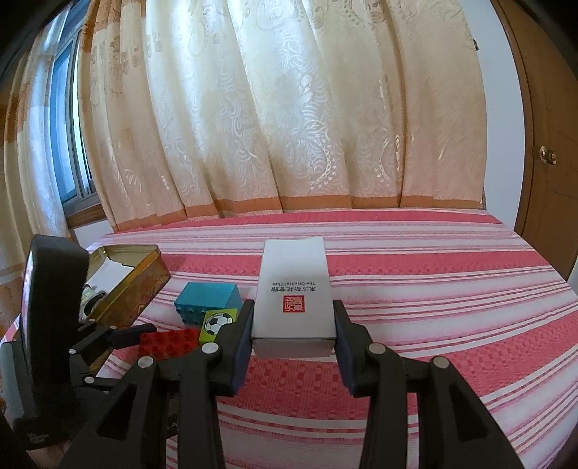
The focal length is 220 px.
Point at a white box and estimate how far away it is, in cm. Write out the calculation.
Location: (293, 319)
Edges: (255, 300), (331, 296)
Size in pixels = √((331 − 255)² + (300 − 296)²) = 76 px
Physical size ≈ 3.9 cm
Distance from the camera = focal length × physical size ÷ size in pixels = 220 × 3.9 ÷ 76 = 11.3 cm
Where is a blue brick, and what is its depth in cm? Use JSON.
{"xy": [197, 298], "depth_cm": 21.0}
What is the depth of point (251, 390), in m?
0.149
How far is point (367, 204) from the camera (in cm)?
46.1
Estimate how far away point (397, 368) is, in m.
0.063
